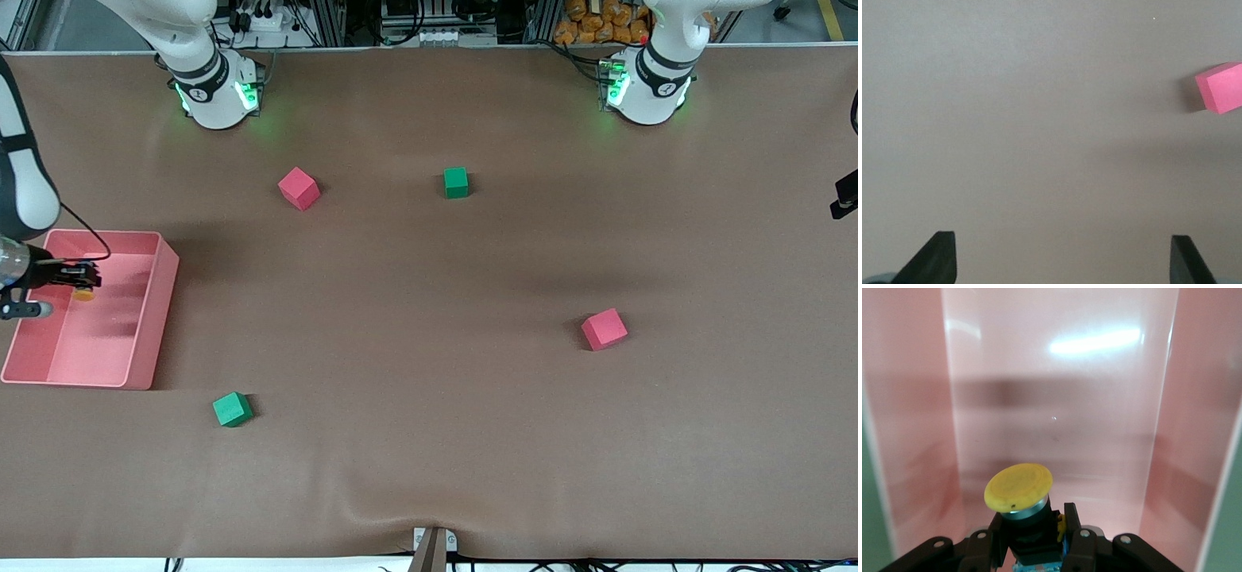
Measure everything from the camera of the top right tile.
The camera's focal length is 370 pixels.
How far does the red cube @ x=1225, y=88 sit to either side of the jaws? 21.3 centimetres to the right
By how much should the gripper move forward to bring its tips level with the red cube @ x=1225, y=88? 37.8 centimetres
